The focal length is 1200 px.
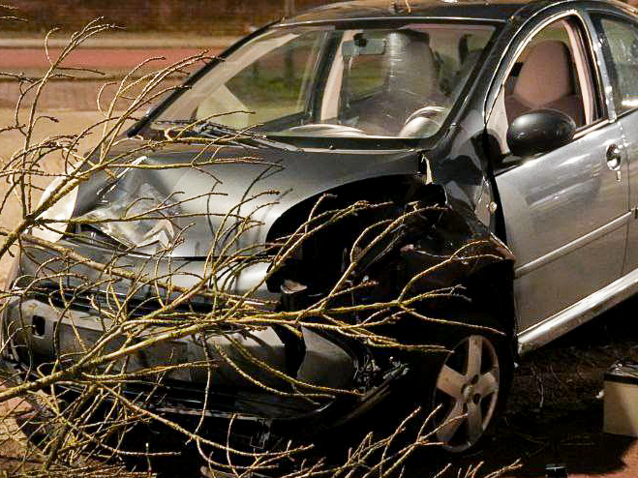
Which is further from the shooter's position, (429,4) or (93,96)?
(93,96)

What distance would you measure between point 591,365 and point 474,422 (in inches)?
57.7

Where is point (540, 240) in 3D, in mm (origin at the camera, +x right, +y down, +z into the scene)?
(1017, 7, 5468)

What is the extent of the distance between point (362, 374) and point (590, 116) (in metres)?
2.17

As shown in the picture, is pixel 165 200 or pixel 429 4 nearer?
pixel 165 200

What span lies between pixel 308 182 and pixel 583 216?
5.05 feet

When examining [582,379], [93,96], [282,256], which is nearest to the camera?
[282,256]

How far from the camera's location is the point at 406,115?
560 centimetres

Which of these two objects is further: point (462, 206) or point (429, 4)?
point (429, 4)

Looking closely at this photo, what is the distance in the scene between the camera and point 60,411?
4.39m

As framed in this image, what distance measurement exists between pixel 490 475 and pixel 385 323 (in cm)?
71

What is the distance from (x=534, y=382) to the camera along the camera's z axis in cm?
607

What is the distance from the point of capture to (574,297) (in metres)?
5.81

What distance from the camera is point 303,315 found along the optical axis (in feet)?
14.1

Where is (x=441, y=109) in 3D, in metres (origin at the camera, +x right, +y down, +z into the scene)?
(0.56, -0.59, 5.47)

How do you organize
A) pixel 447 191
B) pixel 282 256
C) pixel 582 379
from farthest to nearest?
pixel 582 379
pixel 447 191
pixel 282 256

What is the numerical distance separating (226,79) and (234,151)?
3.30 ft

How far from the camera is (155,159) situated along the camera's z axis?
214 inches

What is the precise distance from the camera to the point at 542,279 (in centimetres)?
552

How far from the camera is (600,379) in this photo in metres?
6.14

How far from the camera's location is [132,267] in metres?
4.86

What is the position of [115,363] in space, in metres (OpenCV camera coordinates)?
(-0.79, 0.48, 4.66)

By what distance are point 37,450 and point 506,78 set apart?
277cm
